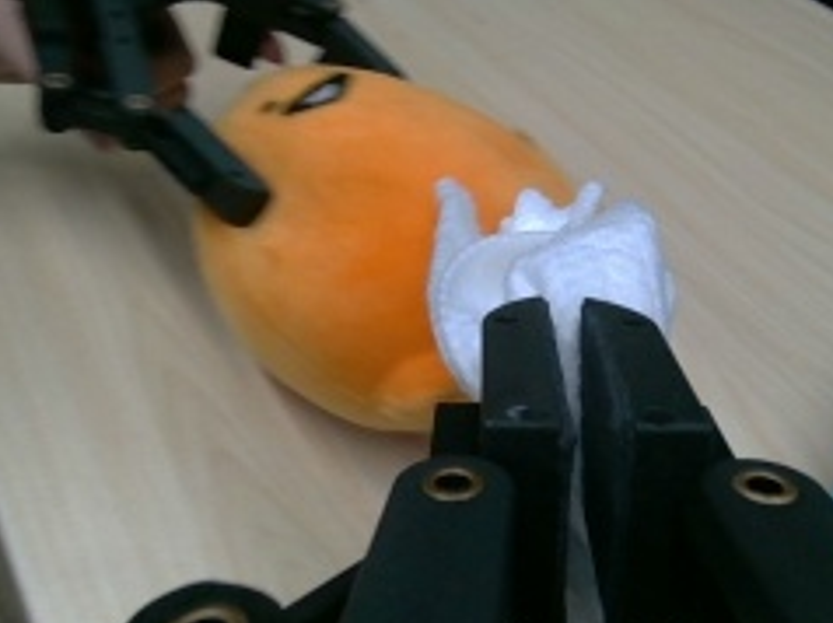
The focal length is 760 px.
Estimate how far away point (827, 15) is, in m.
0.564
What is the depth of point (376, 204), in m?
0.226
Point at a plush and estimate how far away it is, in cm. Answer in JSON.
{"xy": [344, 134], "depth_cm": 23.1}
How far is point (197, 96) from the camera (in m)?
0.416
